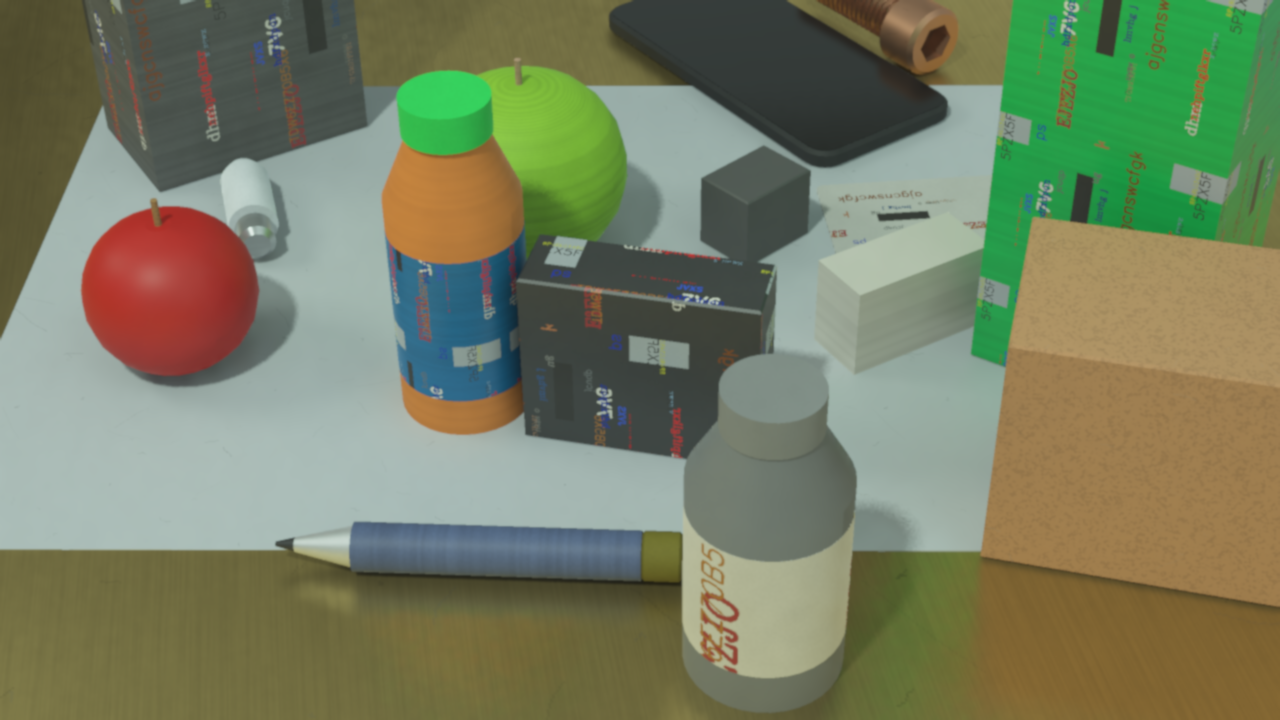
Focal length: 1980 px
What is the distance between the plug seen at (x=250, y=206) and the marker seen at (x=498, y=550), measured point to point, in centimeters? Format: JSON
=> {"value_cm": 21.5}
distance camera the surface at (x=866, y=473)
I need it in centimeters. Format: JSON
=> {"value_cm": 66.5}
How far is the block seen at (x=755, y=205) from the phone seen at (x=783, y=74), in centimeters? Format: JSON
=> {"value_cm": 13.3}
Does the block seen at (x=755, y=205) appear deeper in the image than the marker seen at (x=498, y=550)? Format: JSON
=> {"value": true}
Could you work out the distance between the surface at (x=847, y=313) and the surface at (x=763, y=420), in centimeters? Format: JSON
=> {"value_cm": 17.7}
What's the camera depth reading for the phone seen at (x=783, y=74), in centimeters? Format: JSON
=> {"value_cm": 85.9}
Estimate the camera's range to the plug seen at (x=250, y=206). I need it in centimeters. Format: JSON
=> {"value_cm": 76.2}
